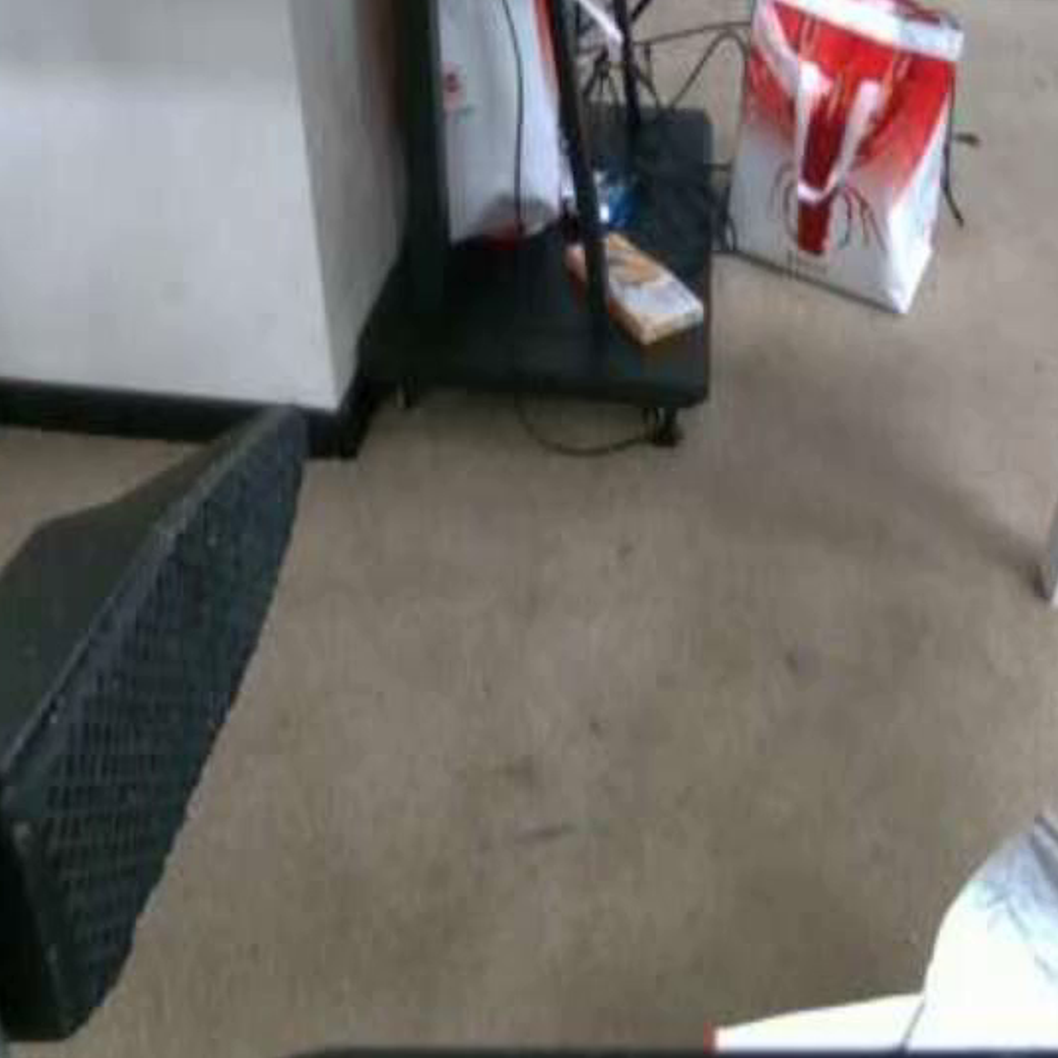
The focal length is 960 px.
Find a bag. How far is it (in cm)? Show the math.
Position in the image: (848, 64)
Edge pixels: (741, 128), (942, 157)
Size in pixels = sqrt((942 - 741)^2 + (157 - 128)^2) = 203 px
Physical size: about 27.6 cm
Distance from the camera = focal length * physical size / size in pixels = 960 * 27.6 / 203 = 130.5 cm
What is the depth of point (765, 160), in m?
1.360
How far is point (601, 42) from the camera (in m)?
1.307
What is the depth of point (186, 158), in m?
0.958
